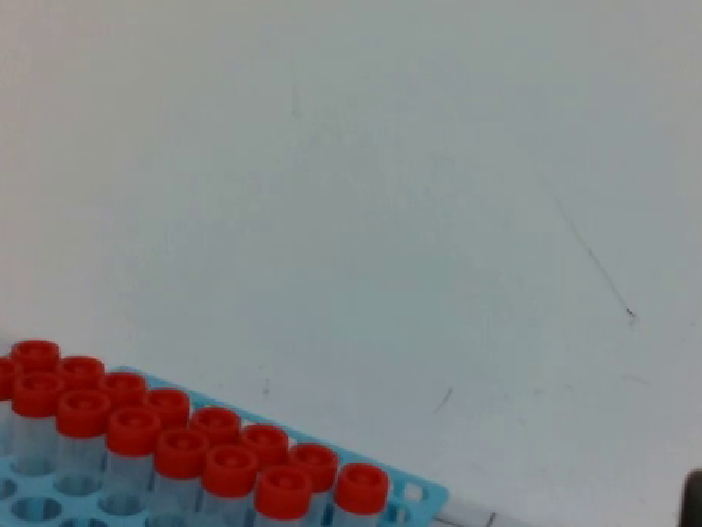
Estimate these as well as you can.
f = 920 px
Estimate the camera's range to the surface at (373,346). ~65.2 centimeters
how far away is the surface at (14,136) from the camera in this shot ~72.8 centimeters
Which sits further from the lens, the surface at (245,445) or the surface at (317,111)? The surface at (317,111)
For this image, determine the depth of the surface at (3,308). ~78.0 centimeters
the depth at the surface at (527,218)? ~58.8 centimeters
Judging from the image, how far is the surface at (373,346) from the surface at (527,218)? ~14.6 centimeters
